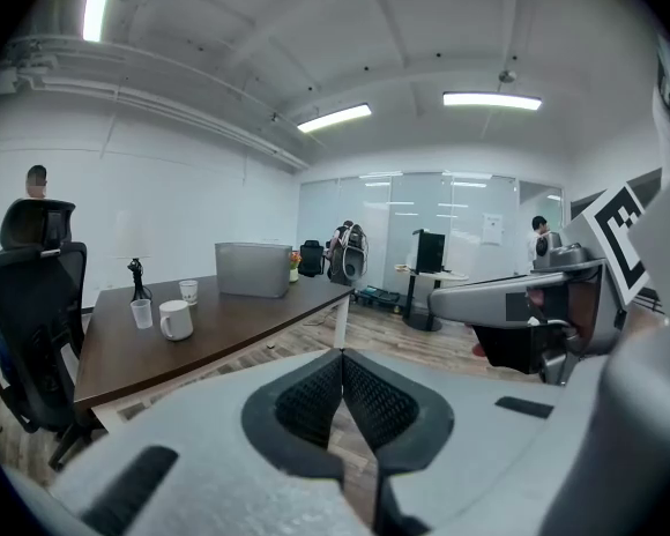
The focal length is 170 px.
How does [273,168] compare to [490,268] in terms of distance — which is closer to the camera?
[490,268]

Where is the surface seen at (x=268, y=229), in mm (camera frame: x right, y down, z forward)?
(-1428, -829, 3557)

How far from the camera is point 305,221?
3892 mm

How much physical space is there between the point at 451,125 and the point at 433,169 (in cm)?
95.9

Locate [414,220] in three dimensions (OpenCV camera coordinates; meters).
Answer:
(1.341, -0.814, 2.733)

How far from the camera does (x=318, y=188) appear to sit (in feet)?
11.966

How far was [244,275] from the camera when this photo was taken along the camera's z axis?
2.394 ft

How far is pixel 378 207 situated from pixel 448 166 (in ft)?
4.663

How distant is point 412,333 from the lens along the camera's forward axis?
77.46 inches

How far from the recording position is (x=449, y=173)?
7.681 ft

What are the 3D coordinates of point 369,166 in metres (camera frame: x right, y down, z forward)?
(0.652, -1.952, 3.029)

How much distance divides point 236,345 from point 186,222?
2905mm

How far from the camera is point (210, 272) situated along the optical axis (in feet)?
8.836

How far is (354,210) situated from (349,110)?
176.2 cm

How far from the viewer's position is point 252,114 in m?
2.464

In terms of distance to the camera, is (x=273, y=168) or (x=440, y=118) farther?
(x=273, y=168)

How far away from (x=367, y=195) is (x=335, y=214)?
0.763 m

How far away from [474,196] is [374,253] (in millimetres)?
1953

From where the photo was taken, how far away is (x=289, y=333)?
5.832 feet

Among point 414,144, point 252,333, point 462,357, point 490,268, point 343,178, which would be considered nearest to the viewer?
point 252,333

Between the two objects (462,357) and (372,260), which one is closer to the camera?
(462,357)

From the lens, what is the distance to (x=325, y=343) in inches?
65.38

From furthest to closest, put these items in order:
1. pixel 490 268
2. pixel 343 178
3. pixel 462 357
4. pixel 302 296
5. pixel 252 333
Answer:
pixel 343 178, pixel 490 268, pixel 462 357, pixel 302 296, pixel 252 333
